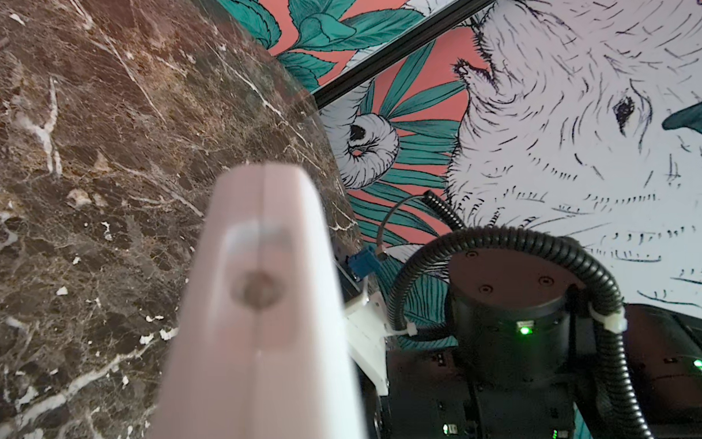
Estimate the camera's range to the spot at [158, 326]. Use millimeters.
approx. 239 millimeters
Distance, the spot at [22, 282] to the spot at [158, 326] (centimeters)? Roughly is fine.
approx. 9 centimeters
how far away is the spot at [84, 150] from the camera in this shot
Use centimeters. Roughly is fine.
approx. 23 centimeters
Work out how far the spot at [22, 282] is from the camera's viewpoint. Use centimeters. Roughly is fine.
approx. 17 centimeters
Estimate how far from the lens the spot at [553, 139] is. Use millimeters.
approx. 785 millimeters
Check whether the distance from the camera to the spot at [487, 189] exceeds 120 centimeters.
no
